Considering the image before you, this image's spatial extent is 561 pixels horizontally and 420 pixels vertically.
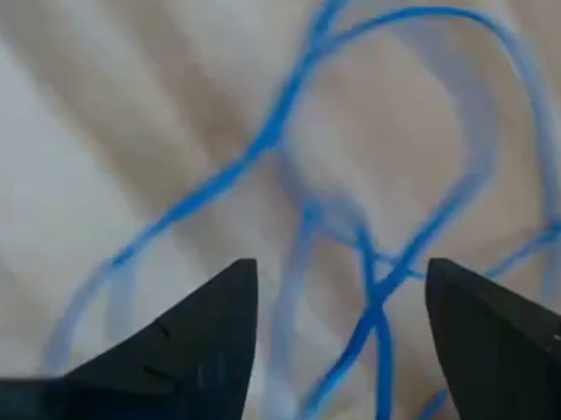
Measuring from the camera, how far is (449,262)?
98 mm

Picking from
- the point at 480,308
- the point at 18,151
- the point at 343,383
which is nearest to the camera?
the point at 480,308

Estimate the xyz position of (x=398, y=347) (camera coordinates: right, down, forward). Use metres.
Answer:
(0.052, 0.060, 0.208)

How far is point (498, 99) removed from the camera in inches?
7.41

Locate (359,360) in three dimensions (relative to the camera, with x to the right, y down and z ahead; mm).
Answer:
(35, 66, 208)

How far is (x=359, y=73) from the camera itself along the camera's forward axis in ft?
0.596

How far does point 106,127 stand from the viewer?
180 millimetres

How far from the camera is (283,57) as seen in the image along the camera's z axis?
17.9 cm

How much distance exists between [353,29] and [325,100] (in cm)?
2.9

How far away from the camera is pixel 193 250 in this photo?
192 mm

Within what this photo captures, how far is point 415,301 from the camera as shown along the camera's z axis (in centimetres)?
20.4

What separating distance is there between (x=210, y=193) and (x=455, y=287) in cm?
11.8

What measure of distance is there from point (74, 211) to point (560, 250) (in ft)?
0.671

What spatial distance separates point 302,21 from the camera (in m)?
0.176

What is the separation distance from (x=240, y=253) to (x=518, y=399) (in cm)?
13.6

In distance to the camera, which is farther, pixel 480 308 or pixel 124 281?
pixel 124 281

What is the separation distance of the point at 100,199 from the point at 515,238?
0.564 feet

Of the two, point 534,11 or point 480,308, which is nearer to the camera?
point 480,308

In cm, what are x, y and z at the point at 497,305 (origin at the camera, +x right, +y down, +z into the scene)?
(3.6, 1.6, 7.7)

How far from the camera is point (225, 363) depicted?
0.075 meters

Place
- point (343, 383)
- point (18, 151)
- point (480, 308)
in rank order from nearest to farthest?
point (480, 308) < point (18, 151) < point (343, 383)
